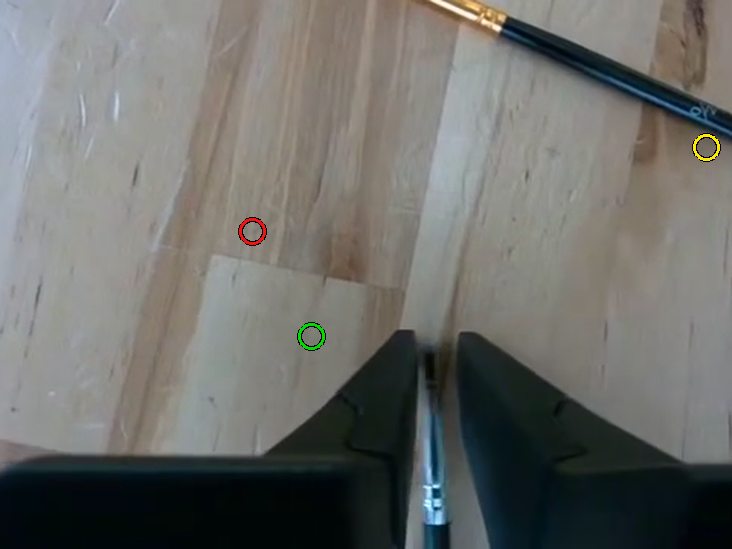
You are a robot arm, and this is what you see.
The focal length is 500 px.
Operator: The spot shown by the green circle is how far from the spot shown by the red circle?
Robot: Approximately 0.9 inches.
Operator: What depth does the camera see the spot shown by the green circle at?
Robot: Approximately 3.5 inches.
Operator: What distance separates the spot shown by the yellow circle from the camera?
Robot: Approximately 3.4 inches.
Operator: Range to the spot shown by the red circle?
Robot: Approximately 3.7 inches.
